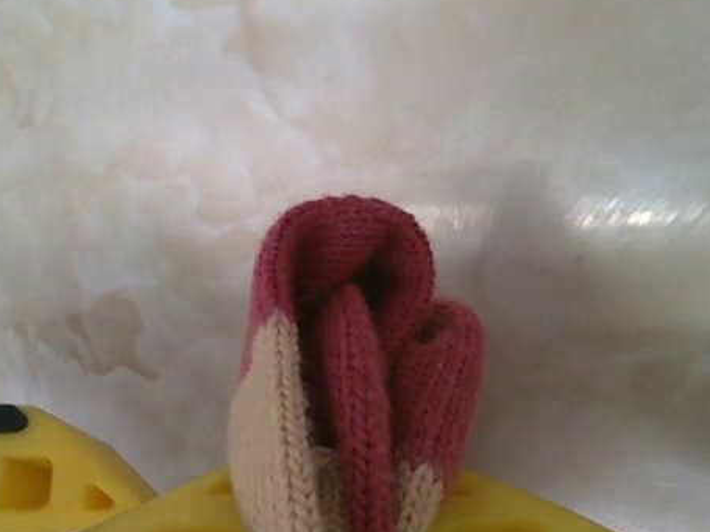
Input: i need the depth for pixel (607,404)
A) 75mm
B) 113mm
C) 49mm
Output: B)
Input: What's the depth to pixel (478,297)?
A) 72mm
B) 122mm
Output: B)
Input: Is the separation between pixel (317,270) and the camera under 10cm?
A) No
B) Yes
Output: B)
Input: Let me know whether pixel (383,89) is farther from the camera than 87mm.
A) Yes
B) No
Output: A)
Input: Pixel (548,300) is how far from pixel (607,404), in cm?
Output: 2.1cm
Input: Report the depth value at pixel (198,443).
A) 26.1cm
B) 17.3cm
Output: B)
